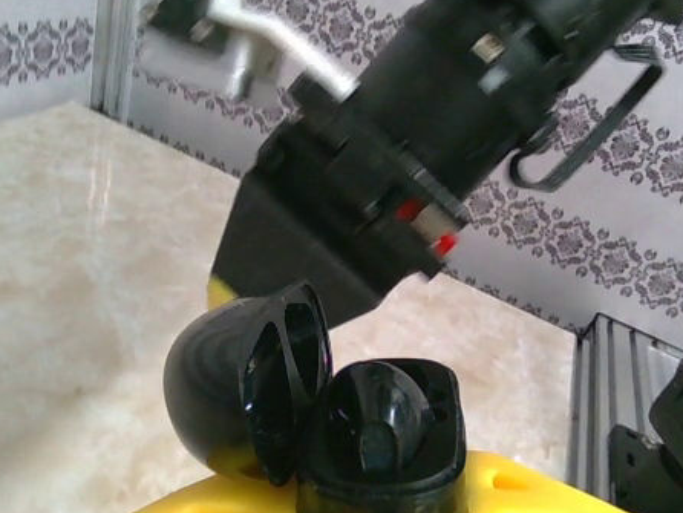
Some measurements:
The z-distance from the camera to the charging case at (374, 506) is 6.2 centimetres.
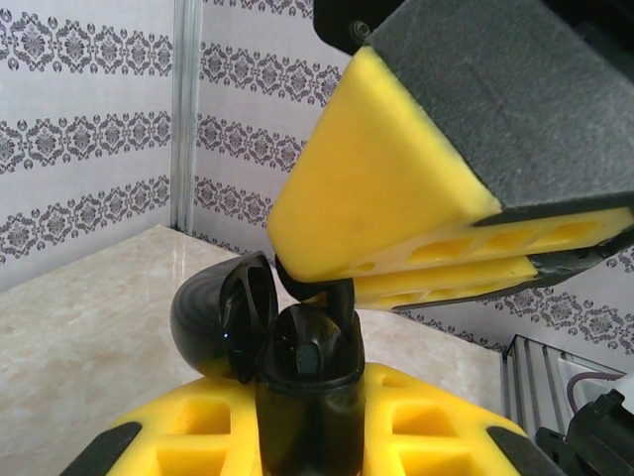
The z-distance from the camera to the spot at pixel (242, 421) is 6.1 centimetres.
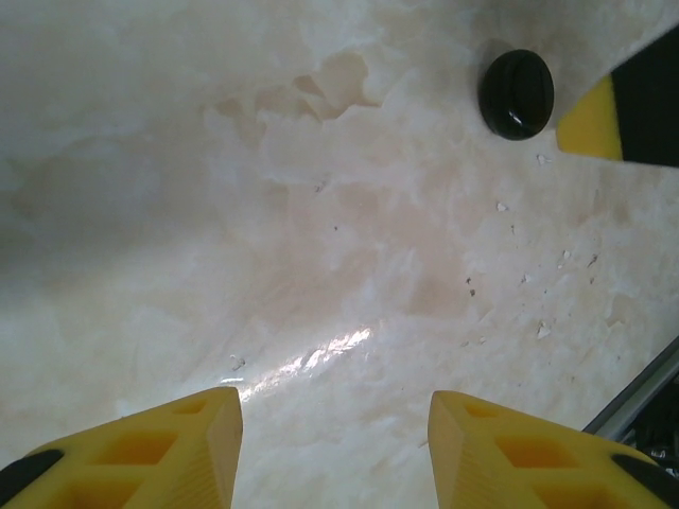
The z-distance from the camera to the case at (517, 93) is 22.7 centimetres.
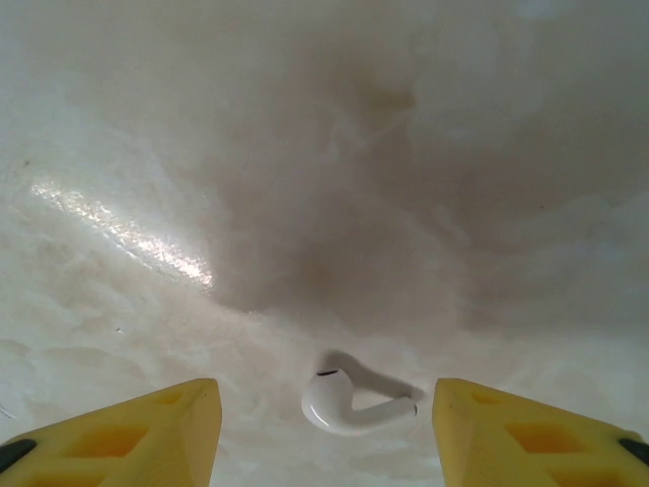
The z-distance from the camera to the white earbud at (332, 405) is 11.4 centimetres.
